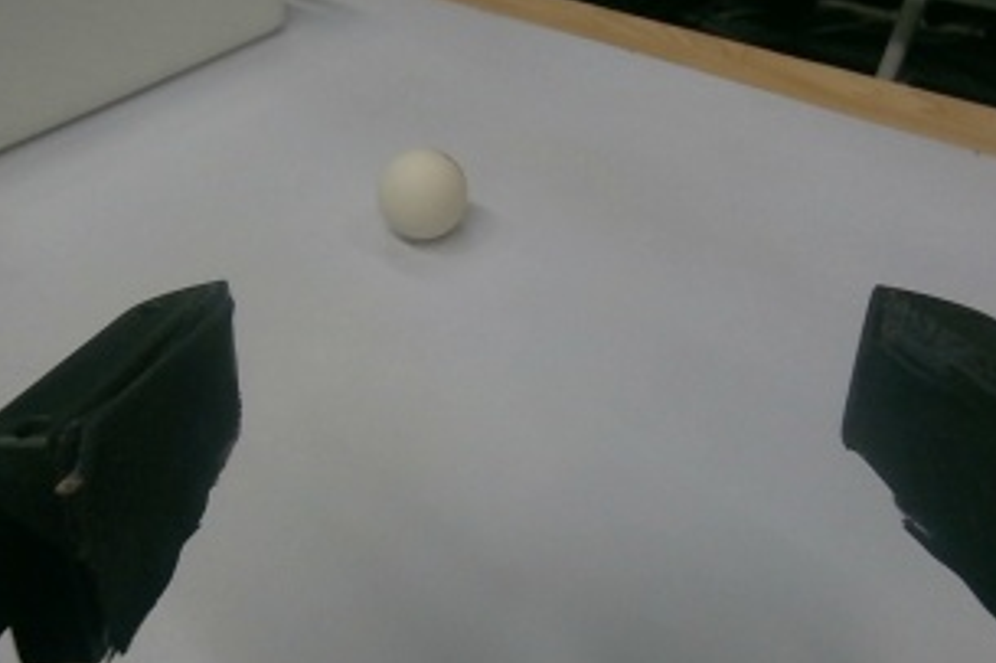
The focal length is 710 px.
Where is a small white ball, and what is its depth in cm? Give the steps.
Position in the image: (422, 194)
Opposite edges: (424, 148), (424, 240)
Apparent size = 240 - 148 = 92 px
True size ~ 4.0 cm
Depth = focal length * true size / apparent size = 710 * 4.0 / 92 = 30.9 cm
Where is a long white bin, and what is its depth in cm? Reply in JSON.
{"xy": [24, 21], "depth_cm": 36.3}
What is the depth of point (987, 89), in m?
1.65
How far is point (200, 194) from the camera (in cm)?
35.8
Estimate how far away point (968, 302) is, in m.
0.29
